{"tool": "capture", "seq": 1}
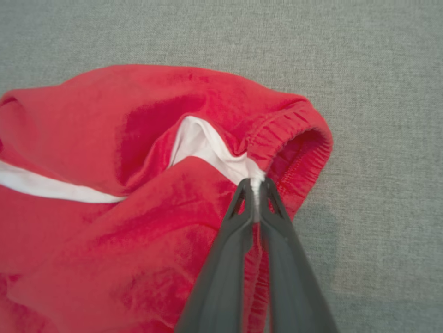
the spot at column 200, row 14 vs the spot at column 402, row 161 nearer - The spot at column 402, row 161
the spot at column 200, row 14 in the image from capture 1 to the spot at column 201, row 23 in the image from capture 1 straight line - 10 mm
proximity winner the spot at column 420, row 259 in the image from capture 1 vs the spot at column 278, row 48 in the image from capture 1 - The spot at column 420, row 259 in the image from capture 1
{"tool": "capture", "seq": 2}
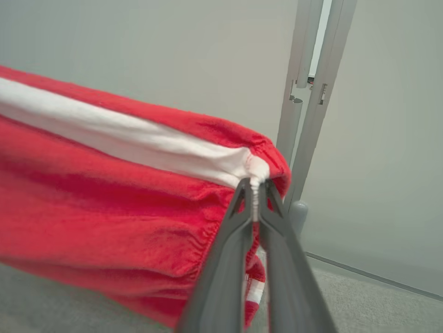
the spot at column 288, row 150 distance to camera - 439 mm
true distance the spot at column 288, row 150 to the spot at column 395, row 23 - 254 mm
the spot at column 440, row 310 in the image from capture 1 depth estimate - 106 mm
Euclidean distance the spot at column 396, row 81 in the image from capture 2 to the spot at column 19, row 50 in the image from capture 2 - 759 mm
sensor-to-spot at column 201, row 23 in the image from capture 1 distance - 169 mm
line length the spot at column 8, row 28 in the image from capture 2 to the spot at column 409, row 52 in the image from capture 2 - 774 mm
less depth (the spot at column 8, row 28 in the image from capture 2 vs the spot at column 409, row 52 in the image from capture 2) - The spot at column 409, row 52 in the image from capture 2
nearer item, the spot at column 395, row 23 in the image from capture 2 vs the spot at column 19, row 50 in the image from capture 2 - The spot at column 395, row 23 in the image from capture 2
